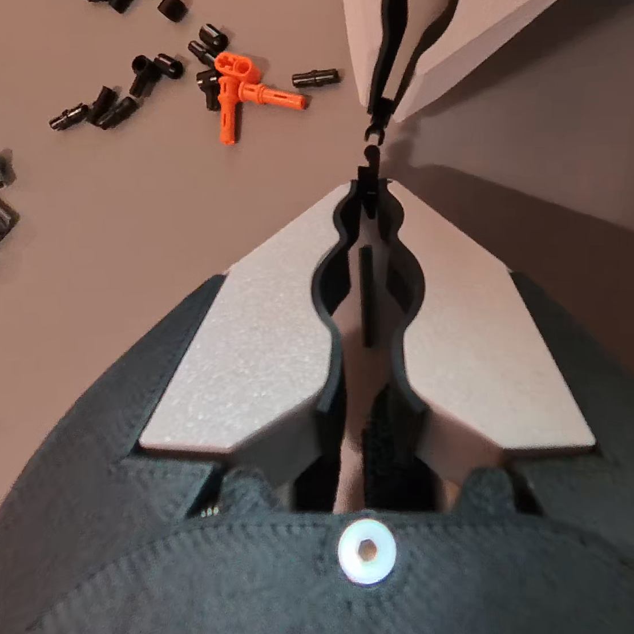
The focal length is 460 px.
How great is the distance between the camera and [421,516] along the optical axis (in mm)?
57

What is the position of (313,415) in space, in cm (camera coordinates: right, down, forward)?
(0.0, 1.3, 7.3)

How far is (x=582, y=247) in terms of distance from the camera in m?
0.13

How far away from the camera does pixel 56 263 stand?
0.19 m

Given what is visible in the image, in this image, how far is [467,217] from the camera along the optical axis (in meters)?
0.14

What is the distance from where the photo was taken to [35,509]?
67 millimetres

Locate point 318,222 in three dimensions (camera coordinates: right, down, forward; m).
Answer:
(0.001, -0.024, 0.109)

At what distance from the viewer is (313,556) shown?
0.180 ft

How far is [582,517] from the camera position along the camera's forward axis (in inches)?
2.27

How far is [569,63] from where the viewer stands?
12.4 centimetres

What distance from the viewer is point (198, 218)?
6.73 inches

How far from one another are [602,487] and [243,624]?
4.4 cm

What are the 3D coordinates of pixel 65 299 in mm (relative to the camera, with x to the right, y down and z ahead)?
(-94, -11, 191)
